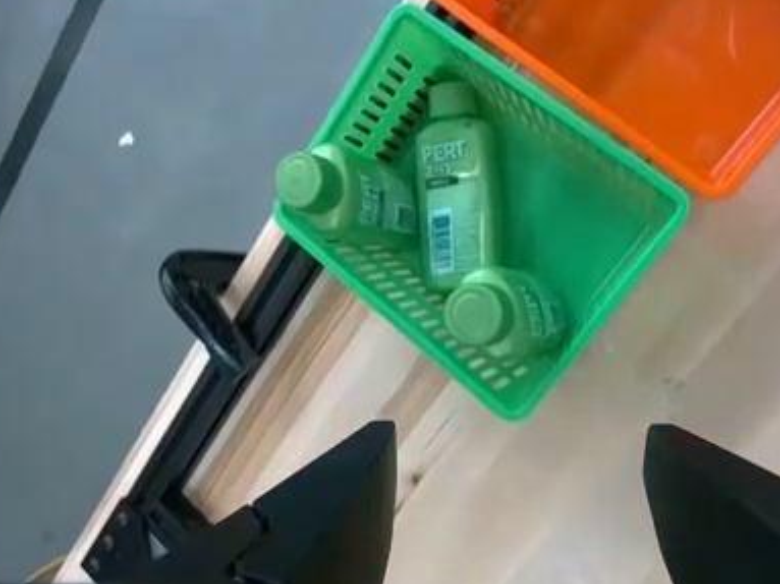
The green bin at (595, 210) would fall on which page of a book spread, right or left, if the image is printed as-is?
right
Nudging the green bin at (595, 210) so it sits nearer the image's vertical centre line means moving it which way, right or left?
left
